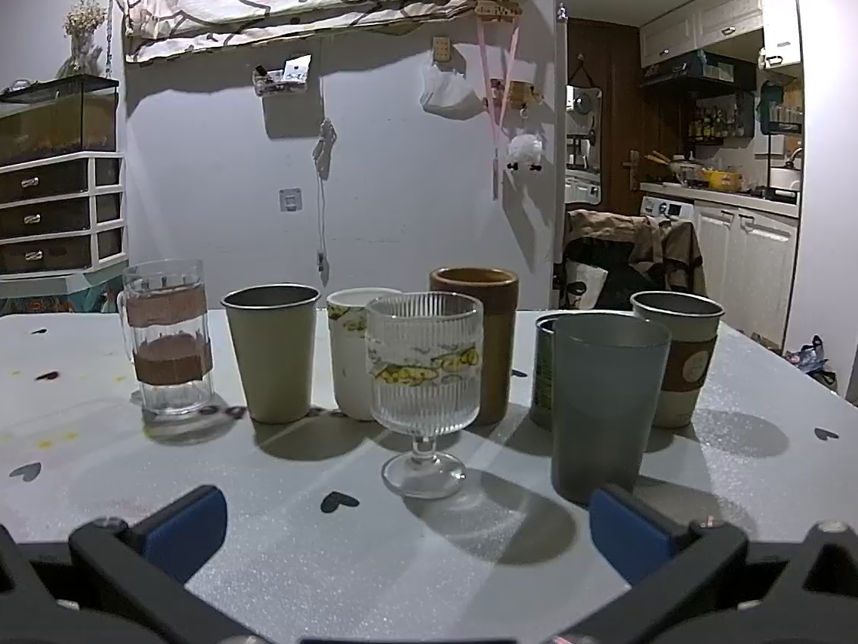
If a scanner bar swept this photo starting at its right side, which would it pass over later, the grey-green tumbler located at (273, 352) or the dark grey tumbler located at (606, 405)?
A. the dark grey tumbler
B. the grey-green tumbler
-> B
If a sheet slid horizontally across the camera's lens and covered the dark grey tumbler located at (606, 405) before the grey-green tumbler located at (273, 352), which side did it come in from, left or right?
A. right
B. left
-> A
